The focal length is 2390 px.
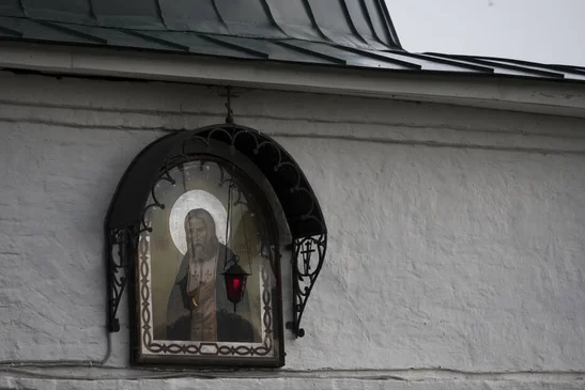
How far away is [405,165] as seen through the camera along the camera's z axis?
1314 centimetres

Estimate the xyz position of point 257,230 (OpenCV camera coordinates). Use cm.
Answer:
(-19, 19, 1256)

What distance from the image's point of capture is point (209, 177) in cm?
1244

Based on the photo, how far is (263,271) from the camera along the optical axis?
492 inches

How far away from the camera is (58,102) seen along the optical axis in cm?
1199

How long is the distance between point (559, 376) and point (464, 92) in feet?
5.72

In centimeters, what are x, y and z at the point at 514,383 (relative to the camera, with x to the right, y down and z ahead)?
(120, 102, 1294)

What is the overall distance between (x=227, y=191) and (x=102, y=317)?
3.66 feet

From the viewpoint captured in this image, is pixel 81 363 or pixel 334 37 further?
pixel 334 37

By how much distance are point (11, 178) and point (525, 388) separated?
308 centimetres

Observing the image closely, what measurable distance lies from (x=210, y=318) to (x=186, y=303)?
16cm

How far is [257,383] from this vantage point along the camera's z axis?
39.4 ft

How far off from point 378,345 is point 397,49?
2186 mm

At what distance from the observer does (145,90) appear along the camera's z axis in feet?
40.4

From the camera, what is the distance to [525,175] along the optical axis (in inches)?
534

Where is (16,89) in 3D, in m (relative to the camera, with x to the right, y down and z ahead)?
(-1.37, -0.53, 11.90)

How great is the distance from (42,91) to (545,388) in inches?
127

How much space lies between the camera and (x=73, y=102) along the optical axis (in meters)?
12.1

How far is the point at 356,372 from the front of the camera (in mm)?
12569

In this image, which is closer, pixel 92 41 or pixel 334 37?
pixel 92 41
